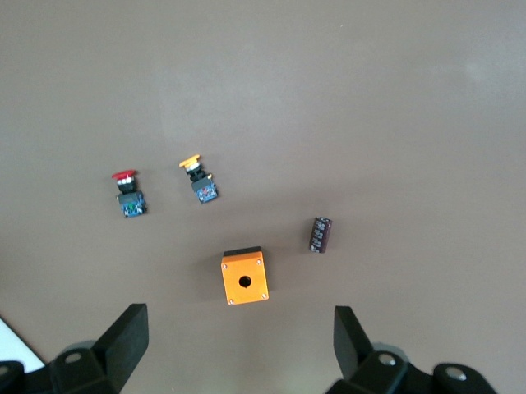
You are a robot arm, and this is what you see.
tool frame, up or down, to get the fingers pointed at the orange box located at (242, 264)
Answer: Down
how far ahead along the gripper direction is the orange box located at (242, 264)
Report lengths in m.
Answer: 0.370 meters
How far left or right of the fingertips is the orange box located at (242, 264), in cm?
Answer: Left: 2.5 centimeters
